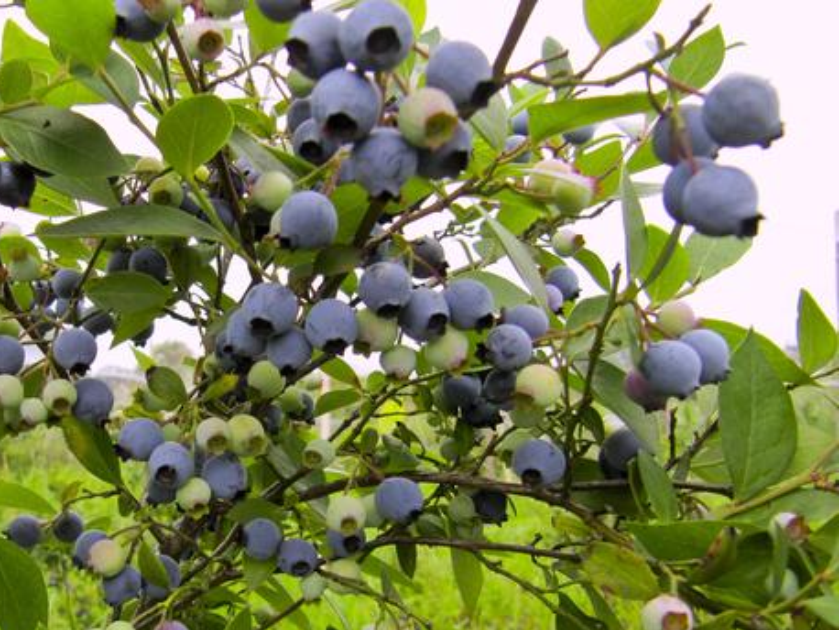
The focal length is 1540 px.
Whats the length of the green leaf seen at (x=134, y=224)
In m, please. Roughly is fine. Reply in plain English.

It's 0.04 m long.

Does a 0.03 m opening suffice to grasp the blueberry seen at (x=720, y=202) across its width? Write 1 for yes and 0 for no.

1

